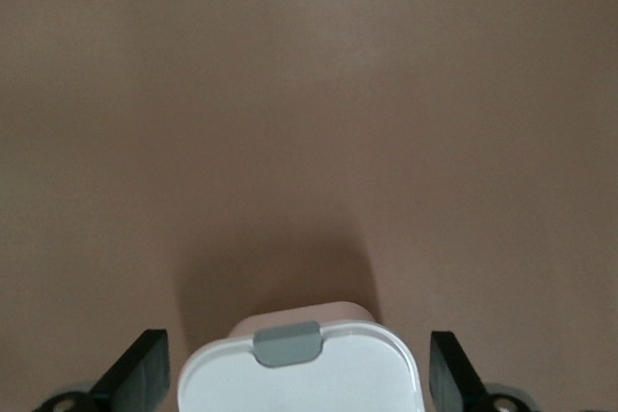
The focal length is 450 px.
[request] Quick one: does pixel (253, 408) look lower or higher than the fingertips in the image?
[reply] Lower.
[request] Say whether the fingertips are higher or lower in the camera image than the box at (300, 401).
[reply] Higher.
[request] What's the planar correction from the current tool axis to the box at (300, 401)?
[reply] Left by 1.6 cm, down by 17.1 cm.
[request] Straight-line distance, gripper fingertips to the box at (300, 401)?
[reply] 30.7 cm.
